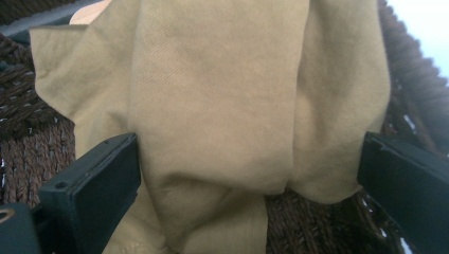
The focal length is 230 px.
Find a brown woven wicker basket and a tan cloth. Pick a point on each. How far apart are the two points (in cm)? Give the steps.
Brown woven wicker basket: at (348, 227), depth ≈ 14.8 cm
Tan cloth: at (241, 82), depth ≈ 9.0 cm
Gap in the image plane ≈ 11.0 cm
Depth gap = 14.8 − 9.0 = 5.8 cm
Distance = √(gap in the image plane² + depth gap²) = √(11.0² + 5.8²) = 12.4 cm
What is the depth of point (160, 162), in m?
0.090
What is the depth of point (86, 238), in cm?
6.1
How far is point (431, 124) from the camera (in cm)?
7.6
